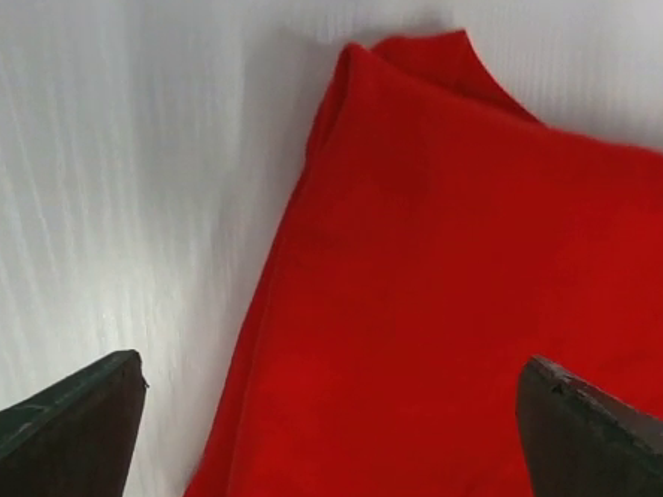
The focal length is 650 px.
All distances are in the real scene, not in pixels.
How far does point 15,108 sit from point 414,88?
0.376 ft

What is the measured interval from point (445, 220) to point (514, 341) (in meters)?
0.062

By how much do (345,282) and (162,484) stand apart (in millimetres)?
108

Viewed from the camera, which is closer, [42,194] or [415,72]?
[42,194]

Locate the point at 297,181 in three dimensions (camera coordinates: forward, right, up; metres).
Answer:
(0.205, -0.011, 0.021)

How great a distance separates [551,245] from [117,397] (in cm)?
15.9

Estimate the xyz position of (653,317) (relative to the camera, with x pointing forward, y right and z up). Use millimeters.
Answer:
(257, 129, -28)

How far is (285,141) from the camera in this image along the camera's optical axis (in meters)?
0.211

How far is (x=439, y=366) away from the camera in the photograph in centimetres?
22.9

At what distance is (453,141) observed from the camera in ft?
0.666

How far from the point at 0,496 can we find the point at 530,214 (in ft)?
0.592

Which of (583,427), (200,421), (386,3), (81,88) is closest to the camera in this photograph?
(583,427)

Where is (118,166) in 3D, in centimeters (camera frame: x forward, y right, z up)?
(19.5, -6.4, 2.5)

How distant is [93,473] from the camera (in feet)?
0.384

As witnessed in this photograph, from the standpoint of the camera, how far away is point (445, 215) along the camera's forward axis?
21.0 centimetres

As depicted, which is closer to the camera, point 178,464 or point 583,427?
point 583,427

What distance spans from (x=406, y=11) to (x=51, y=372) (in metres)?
0.164

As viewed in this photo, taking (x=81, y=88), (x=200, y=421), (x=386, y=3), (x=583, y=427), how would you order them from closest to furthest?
(x=583, y=427) < (x=81, y=88) < (x=386, y=3) < (x=200, y=421)

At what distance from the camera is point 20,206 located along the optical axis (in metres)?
0.189

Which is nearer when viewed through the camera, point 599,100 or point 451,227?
point 451,227

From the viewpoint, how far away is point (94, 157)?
0.630 ft

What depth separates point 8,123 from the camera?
0.181 meters

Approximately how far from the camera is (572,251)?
0.759ft
